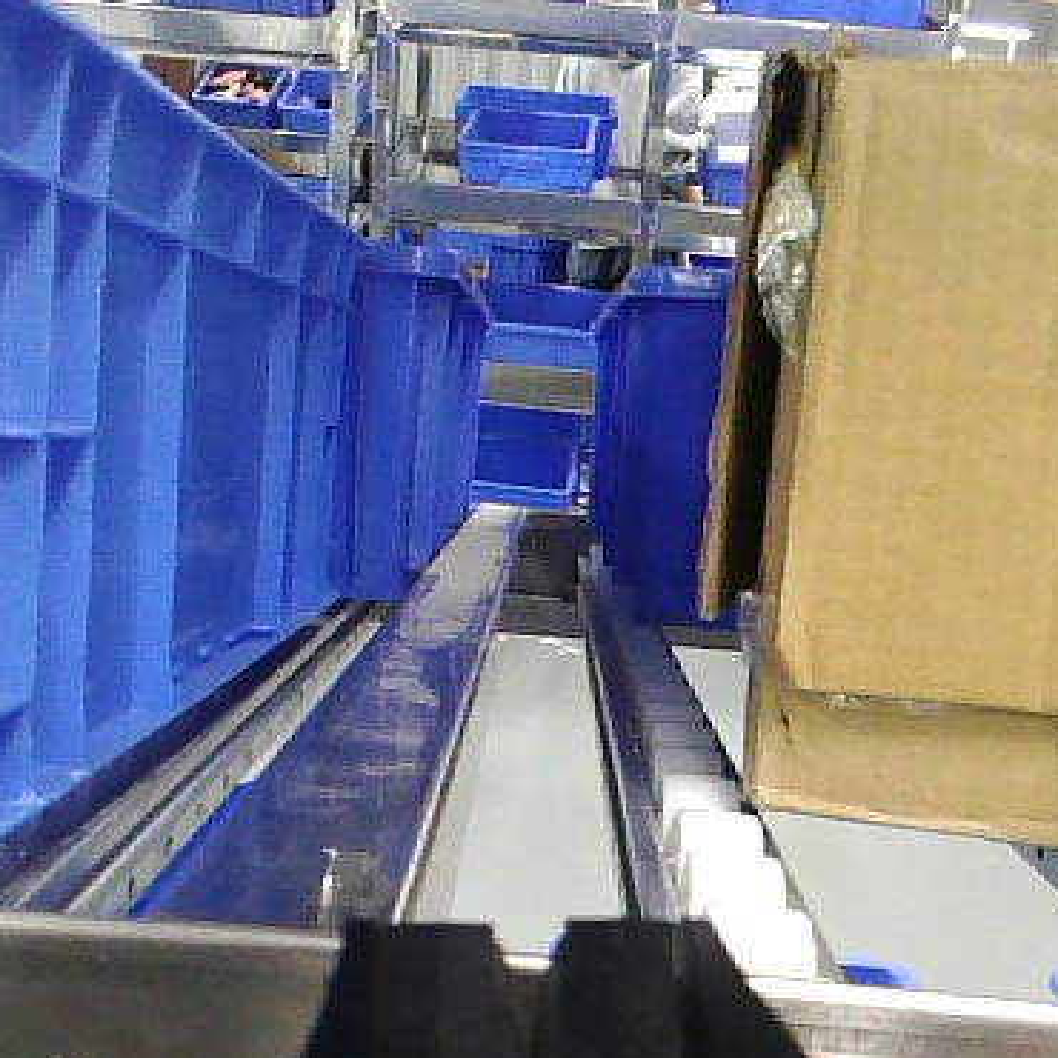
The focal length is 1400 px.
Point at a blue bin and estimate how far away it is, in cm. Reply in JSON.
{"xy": [661, 321], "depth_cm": 67.0}
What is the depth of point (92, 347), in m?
0.302
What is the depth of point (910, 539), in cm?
35.3
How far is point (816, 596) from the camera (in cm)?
35.8
